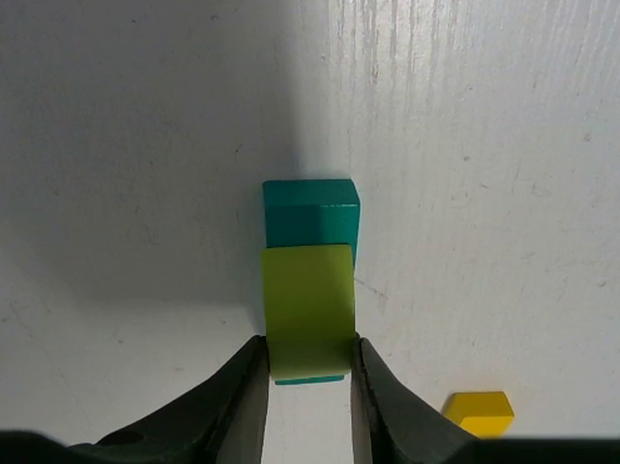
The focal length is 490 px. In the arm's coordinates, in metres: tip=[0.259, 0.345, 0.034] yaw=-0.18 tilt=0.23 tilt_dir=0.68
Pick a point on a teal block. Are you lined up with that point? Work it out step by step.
Teal block: pixel (308, 212)
Spot straight below the gripper: (310, 346)
Offset right in the picture ~ 0.002 m
Offset up in the picture ~ 0.042 m
Picture right, in the arm's axes = (cos(yaw), sin(yaw)) = (cos(-0.18), sin(-0.18)) = (0.984, -0.179)
Picture up, in the arm's axes = (-sin(yaw), cos(yaw)) = (0.179, 0.984)
Move = offset right * picture right + offset up * picture up = 0.002 * (0.984, -0.179) + 0.042 * (0.179, 0.984) = (0.009, 0.041) m
New position = tip + move = (0.259, 0.345) + (0.009, 0.041) = (0.268, 0.386) m
Length of the move = sqrt(0.009**2 + 0.041**2) = 0.042 m
Lined up (within 0.02 m)? 0.042 >= 0.02, so no
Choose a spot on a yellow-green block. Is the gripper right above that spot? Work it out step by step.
Yellow-green block: pixel (308, 281)
Spot straight below the gripper: (310, 346)
Offset right in the picture ~ -0.001 m
Offset up in the picture ~ 0.025 m
Picture right, in the arm's axes = (cos(yaw), sin(yaw)) = (cos(-0.18), sin(-0.18)) = (0.984, -0.179)
Picture up, in the arm's axes = (-sin(yaw), cos(yaw)) = (0.179, 0.984)
Move = offset right * picture right + offset up * picture up = -0.001 * (0.984, -0.179) + 0.025 * (0.179, 0.984) = (0.003, 0.025) m
New position = tip + move = (0.259, 0.345) + (0.003, 0.025) = (0.262, 0.370) m
Length of the move = sqrt(0.003**2 + 0.025**2) = 0.025 m
Lined up (within 0.02 m)? 0.025 >= 0.02, so no
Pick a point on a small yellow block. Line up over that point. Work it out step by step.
Small yellow block: pixel (483, 413)
Spot straight below the gripper: (310, 346)
Offset right in the picture ~ 0.075 m
Offset up in the picture ~ -0.068 m
Picture right, in the arm's axes = (cos(yaw), sin(yaw)) = (cos(-0.18), sin(-0.18)) = (0.984, -0.179)
Picture up, in the arm's axes = (-sin(yaw), cos(yaw)) = (0.179, 0.984)
Move = offset right * picture right + offset up * picture up = 0.075 * (0.984, -0.179) + (-0.068) * (0.179, 0.984) = (0.062, -0.080) m
New position = tip + move = (0.259, 0.345) + (0.062, -0.080) = (0.321, 0.265) m
Length of the move = sqrt(0.062**2 + (-0.080)**2) = 0.101 m
Lined up already (within 0.02 m)? 0.101 >= 0.02, so no
